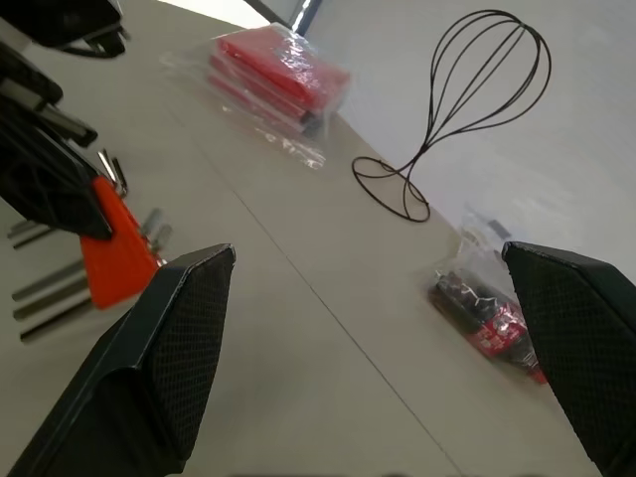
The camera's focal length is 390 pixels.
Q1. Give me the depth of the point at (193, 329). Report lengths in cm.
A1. approximately 7.3 cm

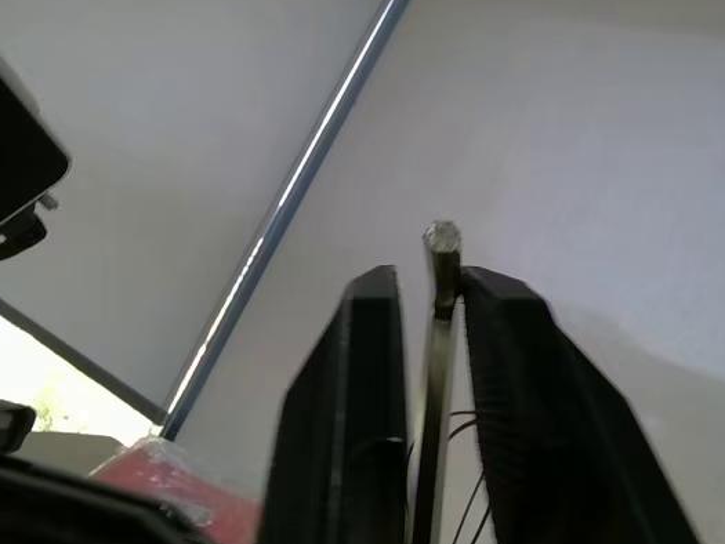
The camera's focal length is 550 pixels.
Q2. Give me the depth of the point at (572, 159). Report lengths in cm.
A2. approximately 72.5 cm

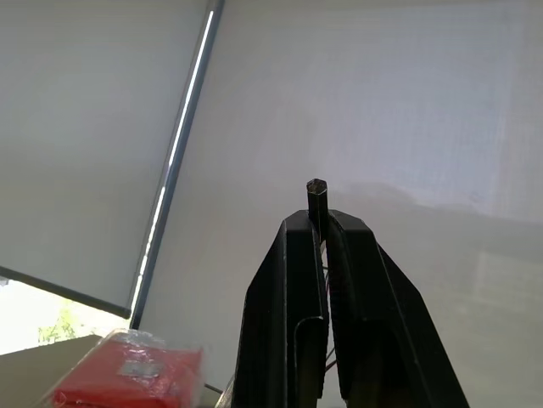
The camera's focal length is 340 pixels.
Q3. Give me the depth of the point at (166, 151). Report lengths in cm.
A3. approximately 88.7 cm

